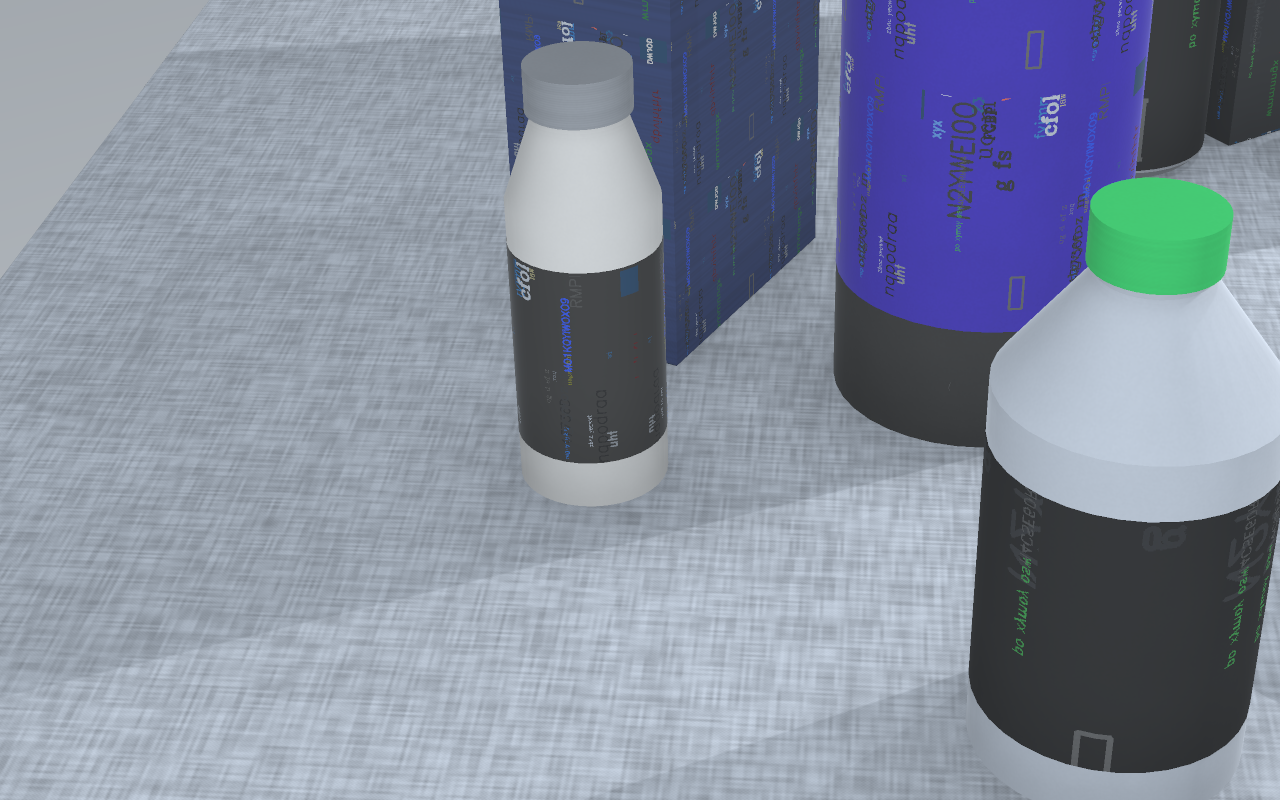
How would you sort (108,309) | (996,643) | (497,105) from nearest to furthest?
(996,643)
(108,309)
(497,105)

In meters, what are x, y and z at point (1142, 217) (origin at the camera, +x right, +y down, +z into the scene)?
(0.107, -0.039, 0.454)

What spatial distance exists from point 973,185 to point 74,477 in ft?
0.918

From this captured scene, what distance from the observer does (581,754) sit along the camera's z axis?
1.740 feet

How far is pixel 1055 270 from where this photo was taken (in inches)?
24.20

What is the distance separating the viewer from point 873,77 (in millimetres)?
602

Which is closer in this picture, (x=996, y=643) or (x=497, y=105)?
(x=996, y=643)

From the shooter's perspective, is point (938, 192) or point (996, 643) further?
point (938, 192)

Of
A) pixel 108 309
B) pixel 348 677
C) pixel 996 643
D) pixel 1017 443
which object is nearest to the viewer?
pixel 1017 443

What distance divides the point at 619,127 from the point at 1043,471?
0.552ft

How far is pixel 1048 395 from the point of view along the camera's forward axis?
1.523 ft

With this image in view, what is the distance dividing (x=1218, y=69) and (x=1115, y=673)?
15.46 inches

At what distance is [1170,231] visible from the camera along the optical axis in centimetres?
44.9

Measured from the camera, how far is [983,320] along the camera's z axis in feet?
2.036

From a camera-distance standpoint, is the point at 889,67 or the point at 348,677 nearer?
the point at 348,677

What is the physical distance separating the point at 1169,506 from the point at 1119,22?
0.179 m

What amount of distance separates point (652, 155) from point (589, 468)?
0.103 meters

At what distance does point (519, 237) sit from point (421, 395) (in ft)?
0.354

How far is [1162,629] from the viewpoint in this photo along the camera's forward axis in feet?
1.559

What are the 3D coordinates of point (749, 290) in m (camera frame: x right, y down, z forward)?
(0.037, -0.037, 0.722)

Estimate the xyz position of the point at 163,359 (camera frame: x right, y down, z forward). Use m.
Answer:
(-0.156, -0.013, 0.701)

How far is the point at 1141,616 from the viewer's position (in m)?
0.473

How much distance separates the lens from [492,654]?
565mm
